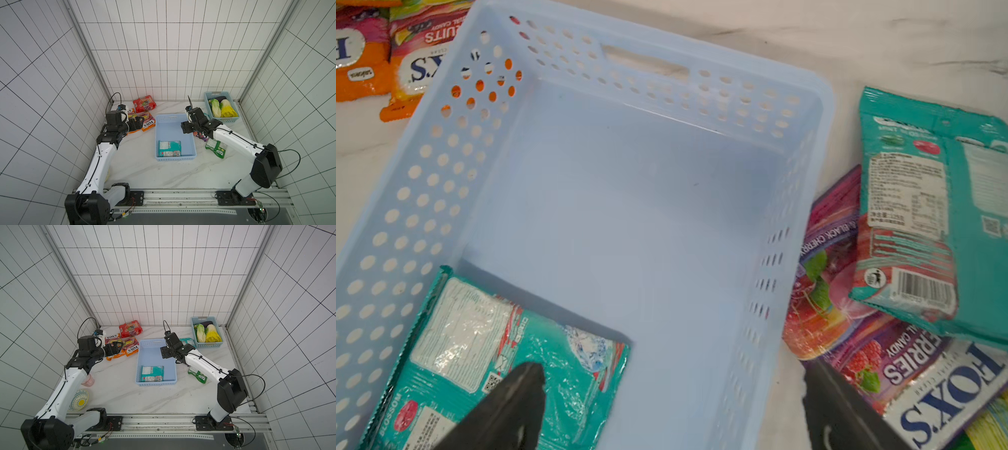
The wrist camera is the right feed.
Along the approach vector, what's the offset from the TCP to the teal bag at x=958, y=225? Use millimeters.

The teal bag at x=958, y=225 is 130 mm ahead.

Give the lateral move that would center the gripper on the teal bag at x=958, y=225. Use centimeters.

Roughly 18.9 cm to the right.

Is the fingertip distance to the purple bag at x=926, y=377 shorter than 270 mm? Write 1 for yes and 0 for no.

1

